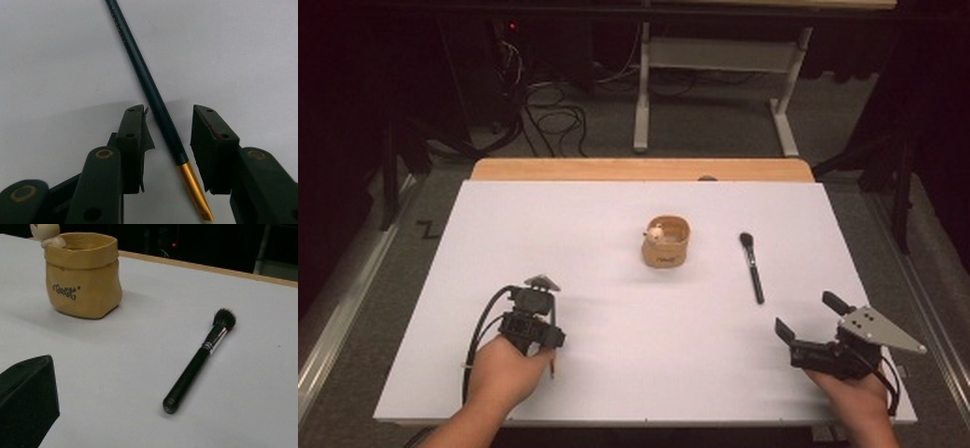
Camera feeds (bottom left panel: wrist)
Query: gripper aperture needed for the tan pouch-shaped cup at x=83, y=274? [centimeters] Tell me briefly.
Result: Best guess: 7.7 cm.
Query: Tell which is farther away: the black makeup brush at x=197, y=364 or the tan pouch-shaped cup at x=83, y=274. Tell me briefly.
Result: The tan pouch-shaped cup.
